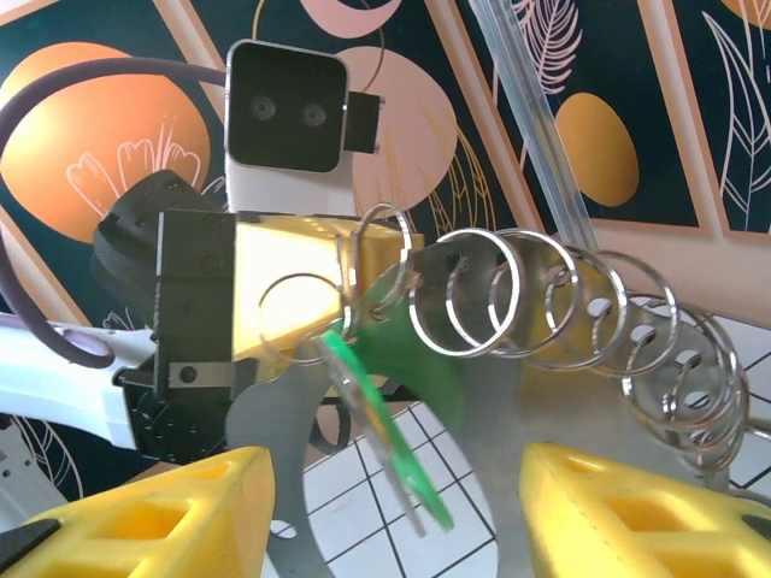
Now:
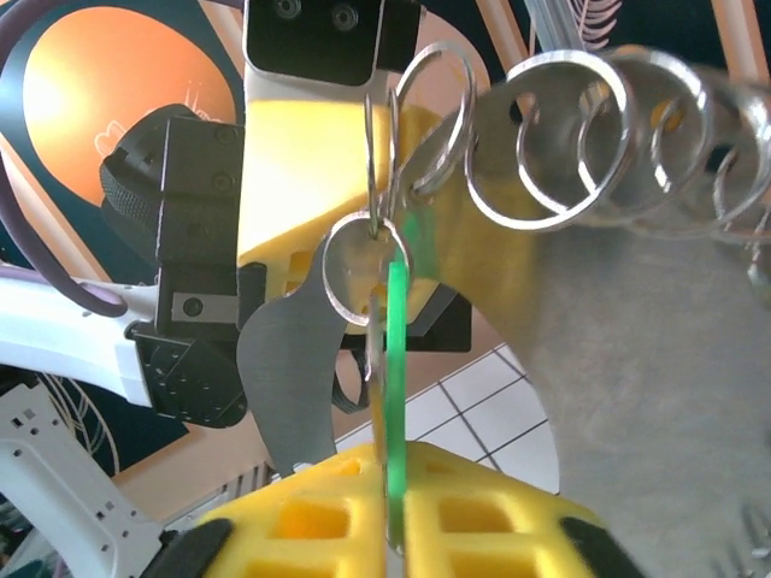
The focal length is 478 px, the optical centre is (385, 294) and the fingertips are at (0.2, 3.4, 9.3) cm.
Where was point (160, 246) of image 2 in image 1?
[159, 323]
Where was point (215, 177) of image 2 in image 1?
[204, 260]
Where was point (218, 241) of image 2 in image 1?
[209, 317]
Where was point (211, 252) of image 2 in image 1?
[203, 326]
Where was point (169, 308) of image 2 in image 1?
[166, 377]
